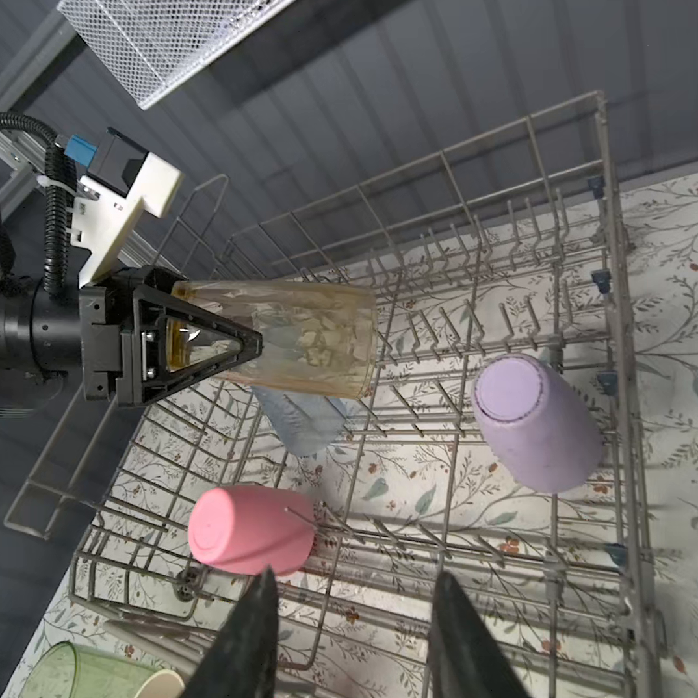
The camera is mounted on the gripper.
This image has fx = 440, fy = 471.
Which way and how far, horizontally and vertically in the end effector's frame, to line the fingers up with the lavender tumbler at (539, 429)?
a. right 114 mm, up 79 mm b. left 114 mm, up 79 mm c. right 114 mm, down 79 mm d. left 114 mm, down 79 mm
c
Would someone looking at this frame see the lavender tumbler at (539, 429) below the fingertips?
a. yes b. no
b
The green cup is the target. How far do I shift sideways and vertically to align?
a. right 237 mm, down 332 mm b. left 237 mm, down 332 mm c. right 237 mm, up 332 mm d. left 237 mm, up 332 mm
b
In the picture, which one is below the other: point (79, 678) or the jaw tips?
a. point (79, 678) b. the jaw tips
a
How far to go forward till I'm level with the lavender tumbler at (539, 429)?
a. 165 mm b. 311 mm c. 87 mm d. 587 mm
a
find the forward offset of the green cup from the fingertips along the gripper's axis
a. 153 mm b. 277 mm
a
